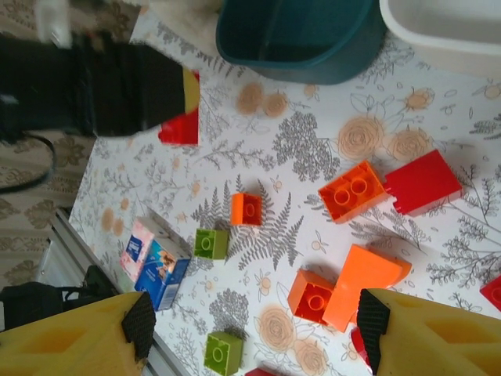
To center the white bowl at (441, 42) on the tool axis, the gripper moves 4 in right and 3 in up.
